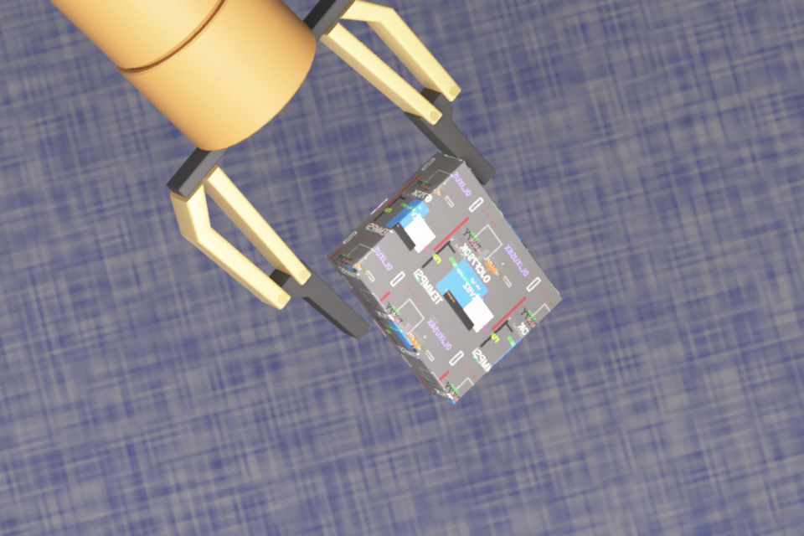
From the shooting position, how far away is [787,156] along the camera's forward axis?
2.006 meters

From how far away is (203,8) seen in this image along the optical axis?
5.142 feet

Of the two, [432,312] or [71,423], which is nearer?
[432,312]

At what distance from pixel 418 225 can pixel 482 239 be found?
36mm

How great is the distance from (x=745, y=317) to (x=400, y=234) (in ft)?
1.272

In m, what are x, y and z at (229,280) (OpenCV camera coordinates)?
(-0.096, 0.007, 1.996)

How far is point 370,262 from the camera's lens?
165.5 cm

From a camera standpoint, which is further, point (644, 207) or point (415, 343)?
point (644, 207)

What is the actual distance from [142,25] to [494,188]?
475 millimetres

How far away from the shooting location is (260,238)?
1630 millimetres

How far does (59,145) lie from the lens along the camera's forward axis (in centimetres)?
200.6

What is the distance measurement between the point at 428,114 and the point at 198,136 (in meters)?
0.116

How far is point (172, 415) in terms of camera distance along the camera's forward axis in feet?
6.516

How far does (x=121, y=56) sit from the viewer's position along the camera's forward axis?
62.21 inches

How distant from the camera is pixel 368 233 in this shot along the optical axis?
166.9 cm

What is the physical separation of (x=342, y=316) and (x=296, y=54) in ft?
0.445

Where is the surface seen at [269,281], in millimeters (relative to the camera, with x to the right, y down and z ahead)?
(-61, 6, 1637)

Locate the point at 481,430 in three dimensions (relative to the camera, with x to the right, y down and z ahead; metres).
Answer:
(0.044, 0.090, 1.985)

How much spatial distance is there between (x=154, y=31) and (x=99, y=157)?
1.467ft

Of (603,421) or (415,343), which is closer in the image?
(415,343)

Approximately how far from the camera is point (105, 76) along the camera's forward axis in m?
2.012
